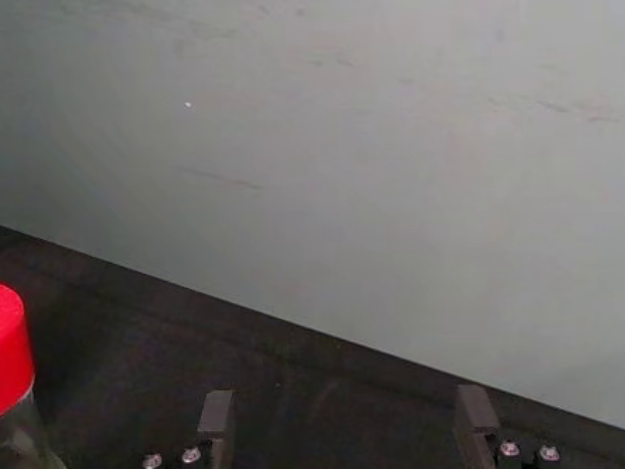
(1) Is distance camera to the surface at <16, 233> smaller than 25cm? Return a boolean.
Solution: false
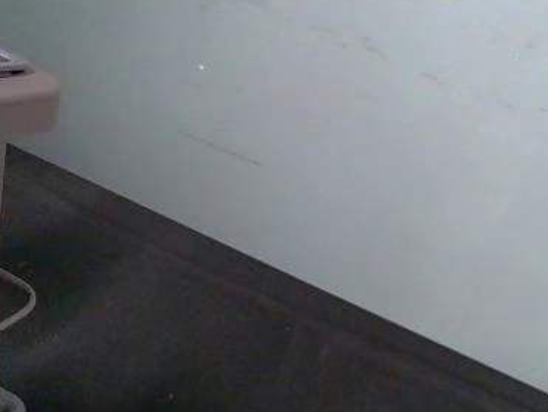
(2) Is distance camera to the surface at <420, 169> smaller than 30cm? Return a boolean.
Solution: false
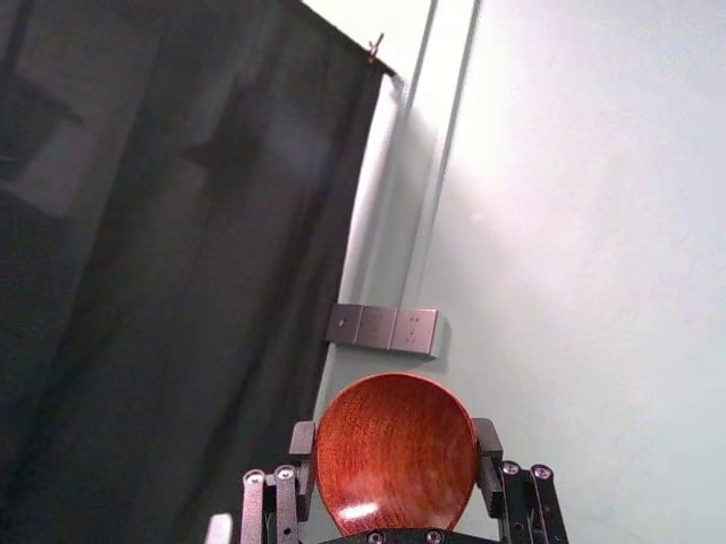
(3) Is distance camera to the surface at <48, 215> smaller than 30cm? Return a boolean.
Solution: false
